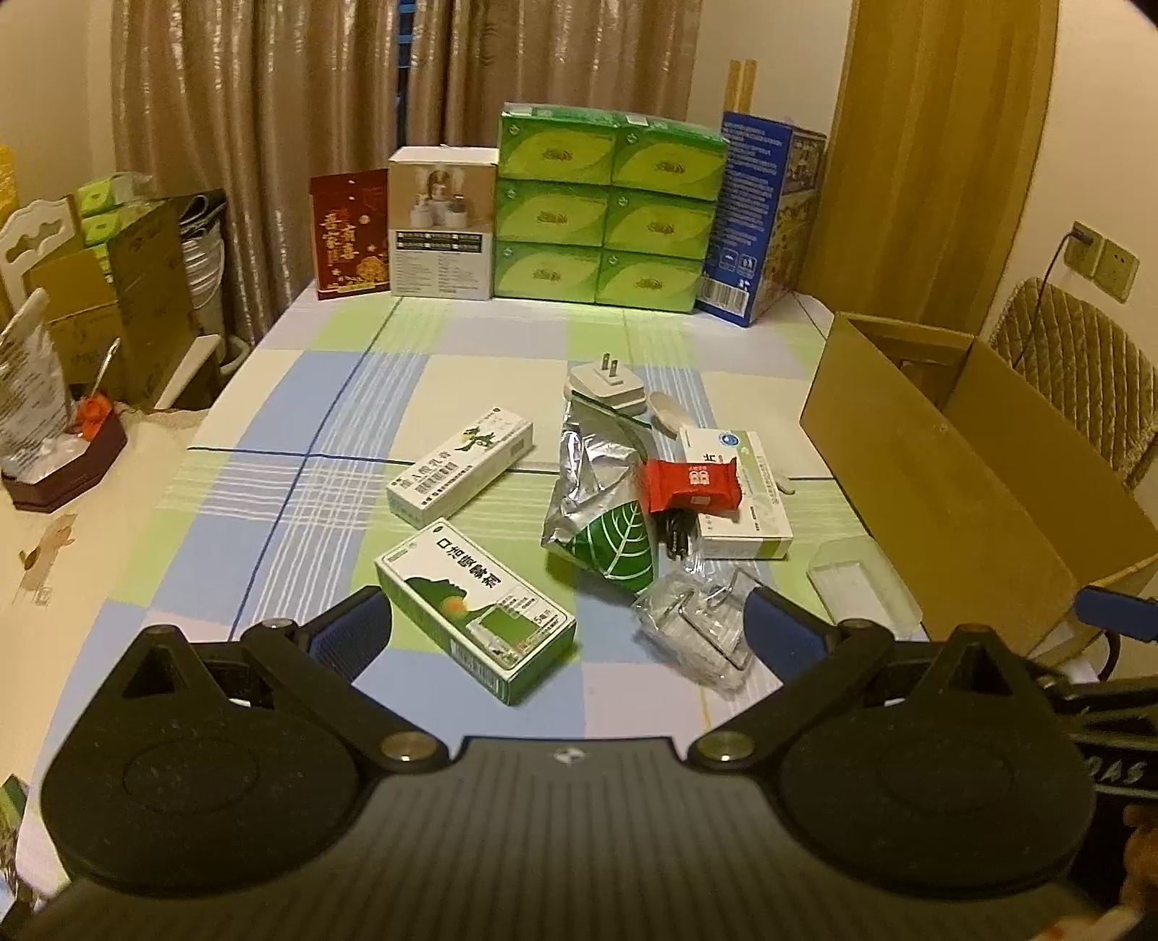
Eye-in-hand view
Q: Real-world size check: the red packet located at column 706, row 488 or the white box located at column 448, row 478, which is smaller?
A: The red packet
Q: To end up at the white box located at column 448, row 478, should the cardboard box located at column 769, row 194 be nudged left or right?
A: Left
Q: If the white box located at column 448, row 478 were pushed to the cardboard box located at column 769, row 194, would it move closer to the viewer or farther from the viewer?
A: Farther
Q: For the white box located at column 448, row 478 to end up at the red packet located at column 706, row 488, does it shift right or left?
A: Right
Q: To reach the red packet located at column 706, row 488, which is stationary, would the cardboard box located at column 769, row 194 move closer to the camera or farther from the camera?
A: Closer
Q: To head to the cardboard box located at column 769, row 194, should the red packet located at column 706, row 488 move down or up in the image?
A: Up
